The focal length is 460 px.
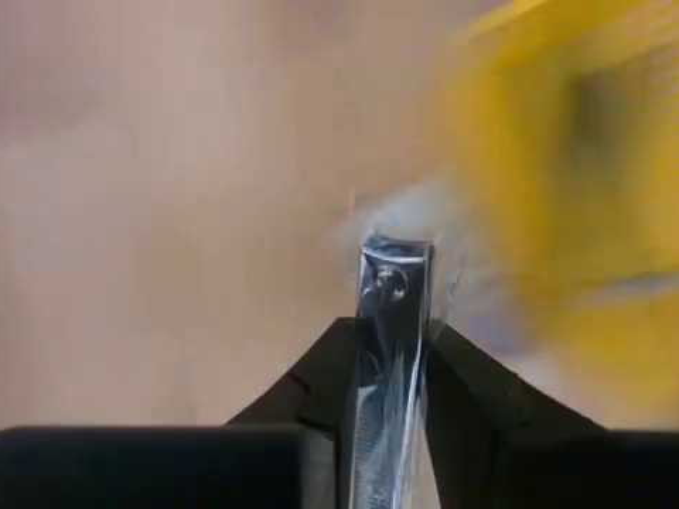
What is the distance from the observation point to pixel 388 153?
0.190m

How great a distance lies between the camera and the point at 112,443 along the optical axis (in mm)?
35

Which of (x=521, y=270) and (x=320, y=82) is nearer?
(x=320, y=82)

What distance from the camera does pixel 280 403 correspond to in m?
0.064

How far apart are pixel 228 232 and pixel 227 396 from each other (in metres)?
0.064

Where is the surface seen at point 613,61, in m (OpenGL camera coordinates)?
(0.127, 0.090, -0.209)

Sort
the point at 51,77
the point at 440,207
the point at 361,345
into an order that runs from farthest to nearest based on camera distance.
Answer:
the point at 440,207, the point at 51,77, the point at 361,345

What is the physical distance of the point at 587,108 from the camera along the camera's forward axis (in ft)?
0.681

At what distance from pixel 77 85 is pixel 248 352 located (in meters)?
0.114

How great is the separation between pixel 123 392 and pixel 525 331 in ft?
0.559

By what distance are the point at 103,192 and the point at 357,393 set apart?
5.02 inches

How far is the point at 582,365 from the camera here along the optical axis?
21.6cm

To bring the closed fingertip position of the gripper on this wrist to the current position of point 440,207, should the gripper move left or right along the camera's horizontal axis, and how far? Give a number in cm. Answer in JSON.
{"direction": "right", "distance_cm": 3.0}

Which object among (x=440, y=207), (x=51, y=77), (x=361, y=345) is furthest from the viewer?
(x=440, y=207)

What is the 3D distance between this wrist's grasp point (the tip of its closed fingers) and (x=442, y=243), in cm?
9.6

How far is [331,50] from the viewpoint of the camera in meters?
0.182

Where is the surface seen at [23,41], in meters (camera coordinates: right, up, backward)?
(-0.107, 0.072, -0.158)

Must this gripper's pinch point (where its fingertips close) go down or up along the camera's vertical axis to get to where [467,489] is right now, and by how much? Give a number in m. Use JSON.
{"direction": "down", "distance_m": 0.019}

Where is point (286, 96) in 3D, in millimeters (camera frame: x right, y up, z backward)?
(-20, 61, -179)

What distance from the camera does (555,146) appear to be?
20.5cm

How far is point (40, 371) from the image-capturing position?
0.544 feet

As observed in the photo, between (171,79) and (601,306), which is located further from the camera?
(601,306)

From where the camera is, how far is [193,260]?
175mm

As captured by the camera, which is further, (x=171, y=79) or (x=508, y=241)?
(x=508, y=241)

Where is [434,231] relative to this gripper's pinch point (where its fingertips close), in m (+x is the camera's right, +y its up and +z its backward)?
(0.027, 0.029, -0.087)

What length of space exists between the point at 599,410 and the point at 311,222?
168mm
